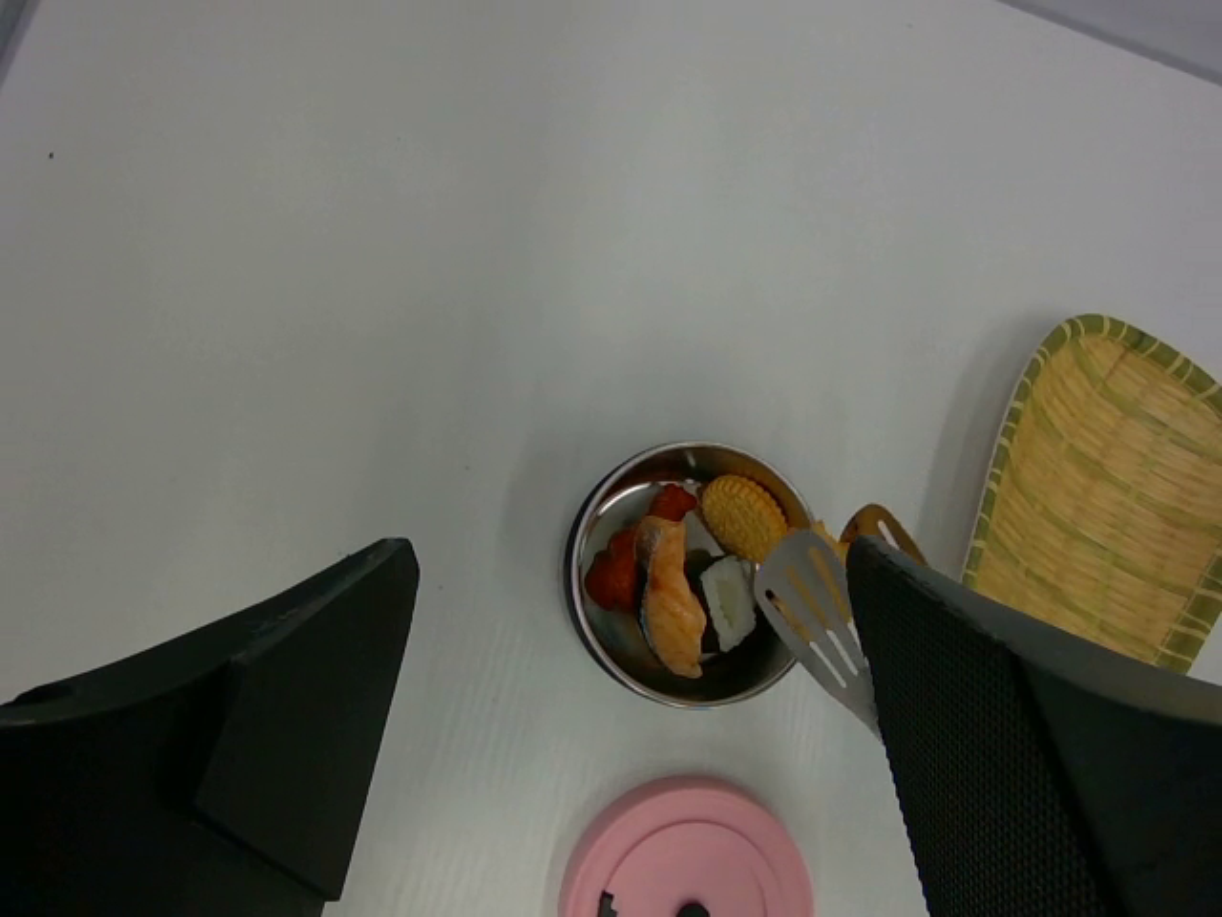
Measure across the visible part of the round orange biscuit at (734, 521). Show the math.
Real span ≈ 3.5 cm
Edge pixels: (717, 539), (767, 489)
Span in pixels = √((767 - 717)² + (539 - 489)²) = 71 px
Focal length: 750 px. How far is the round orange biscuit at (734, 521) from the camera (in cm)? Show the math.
Distance from the camera = focal length · real span / span in pixels = 750 · 3.5 / 71 = 37.0 cm
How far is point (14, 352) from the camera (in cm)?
35.0
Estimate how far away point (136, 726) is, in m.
0.07
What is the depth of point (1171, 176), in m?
0.50
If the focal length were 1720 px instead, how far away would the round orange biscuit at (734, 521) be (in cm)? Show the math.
Distance from the camera = focal length · real span / span in pixels = 1720 · 3.5 / 71 = 84.8 cm
